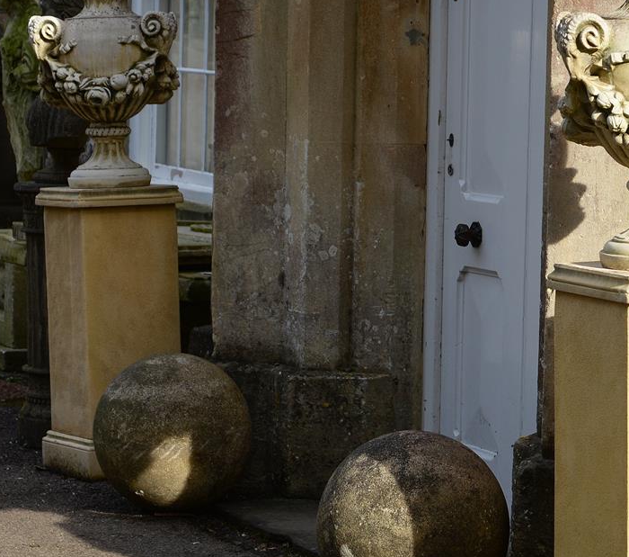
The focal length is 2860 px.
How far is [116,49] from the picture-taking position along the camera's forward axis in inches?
488

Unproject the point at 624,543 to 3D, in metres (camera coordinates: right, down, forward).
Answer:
(0.85, 0.73, 7.82)

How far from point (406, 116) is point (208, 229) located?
13.5 ft

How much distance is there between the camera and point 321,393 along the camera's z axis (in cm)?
1200

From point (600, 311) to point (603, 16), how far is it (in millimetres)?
813

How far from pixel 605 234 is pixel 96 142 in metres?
4.17

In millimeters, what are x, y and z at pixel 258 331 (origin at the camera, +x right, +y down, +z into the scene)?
(-242, 229, 12354)

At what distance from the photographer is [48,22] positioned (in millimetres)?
12229

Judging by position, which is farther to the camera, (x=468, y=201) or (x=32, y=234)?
(x=32, y=234)

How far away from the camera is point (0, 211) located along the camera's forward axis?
18.8 meters

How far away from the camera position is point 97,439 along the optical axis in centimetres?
1147

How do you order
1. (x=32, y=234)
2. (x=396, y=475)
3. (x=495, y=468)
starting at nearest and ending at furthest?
1. (x=396, y=475)
2. (x=495, y=468)
3. (x=32, y=234)

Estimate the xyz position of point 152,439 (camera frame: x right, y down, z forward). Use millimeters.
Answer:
(-637, 631, 11246)

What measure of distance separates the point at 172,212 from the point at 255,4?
3.87ft

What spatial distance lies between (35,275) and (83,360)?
49.4 inches

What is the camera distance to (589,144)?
8.05 meters

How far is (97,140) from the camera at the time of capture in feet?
41.9

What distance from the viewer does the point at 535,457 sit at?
9.18 metres

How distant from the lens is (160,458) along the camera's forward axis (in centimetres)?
1131

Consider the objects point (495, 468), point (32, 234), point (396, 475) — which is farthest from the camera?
point (32, 234)

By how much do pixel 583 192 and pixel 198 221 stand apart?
7541mm

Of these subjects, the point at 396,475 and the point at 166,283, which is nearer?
the point at 396,475

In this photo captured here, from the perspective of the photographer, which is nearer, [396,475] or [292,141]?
[396,475]
